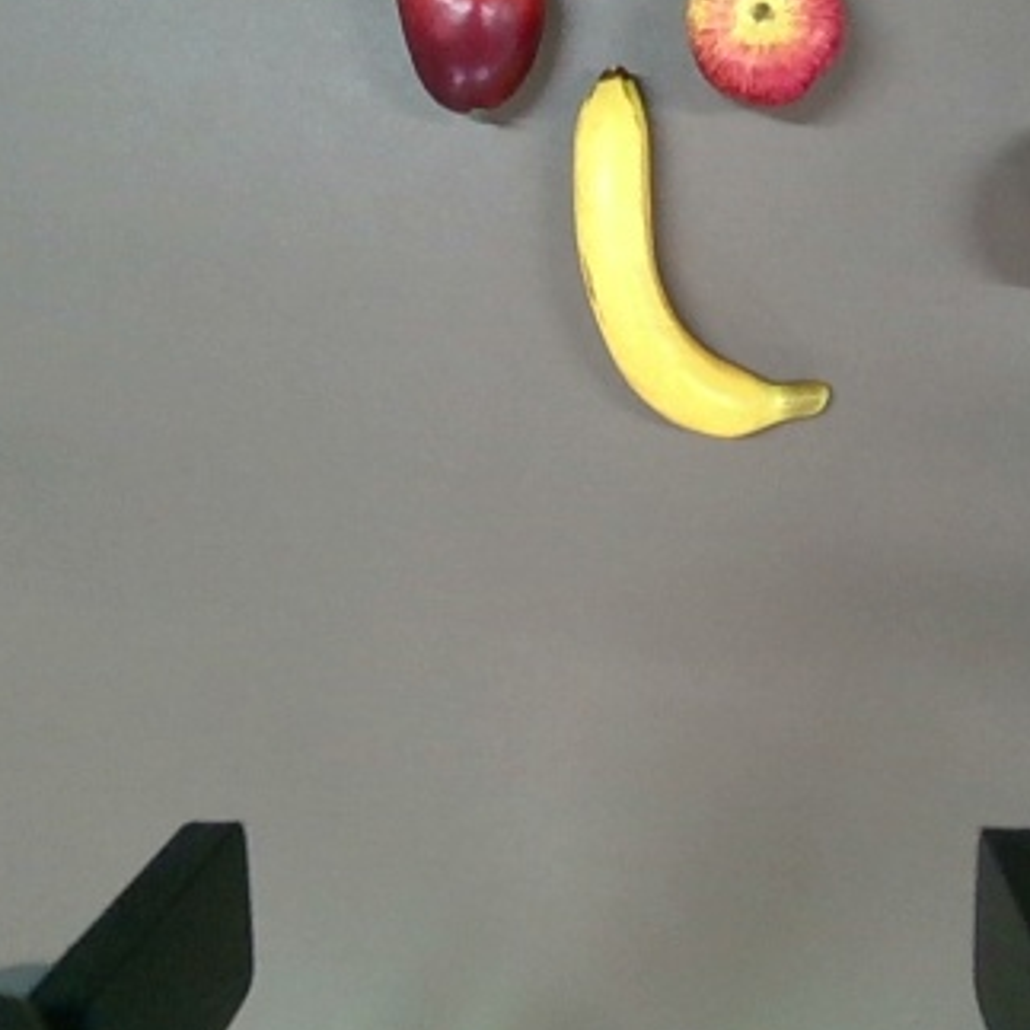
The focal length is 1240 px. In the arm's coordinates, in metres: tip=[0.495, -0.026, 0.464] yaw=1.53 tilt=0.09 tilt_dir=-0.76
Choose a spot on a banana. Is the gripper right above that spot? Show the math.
Banana: pixel (703, 393)
Spot straight below the gripper: (720, 414)
Error right in the picture ~ -0.007 m
Error up in the picture ~ 0.011 m
Picture right, in the arm's axes = (cos(yaw), sin(yaw)) = (cos(1.53), sin(1.53)) = (0.041, 0.999)
Picture up, in the arm's axes = (-sin(yaw), cos(yaw)) = (-0.999, 0.041)
Move = error right * picture right + error up * picture up = -0.007 * (0.041, 0.999) + 0.011 * (-0.999, 0.041) = (-0.011, -0.007) m
Target = tip + move = (0.495, -0.026) + (-0.011, -0.007) = (0.484, -0.033) m
Length of the move = sqrt((-0.011)**2 + (-0.007)**2) = 0.013 m
Lined up (within 0.02 m)? 0.013 < 0.02, so yes
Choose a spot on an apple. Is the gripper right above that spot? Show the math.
Apple: pixel (766, 14)
Spot straight below the gripper: (720, 414)
Error right in the picture ~ 0.025 m
Error up in the picture ~ 0.179 m
Picture right, in the arm's axes = (cos(yaw), sin(yaw)) = (cos(1.53), sin(1.53)) = (0.041, 0.999)
Picture up, in the arm's axes = (-sin(yaw), cos(yaw)) = (-0.999, 0.041)
Move = error right * picture right + error up * picture up = 0.025 * (0.041, 0.999) + 0.179 * (-0.999, 0.041) = (-0.178, 0.032) m
Target = tip + move = (0.495, -0.026) + (-0.178, 0.032) = (0.317, 0.006) m
Length of the move = sqrt((-0.178)**2 + 0.032**2) = 0.181 m
Lined up (within 0.02 m)? 0.181 >= 0.02, so no
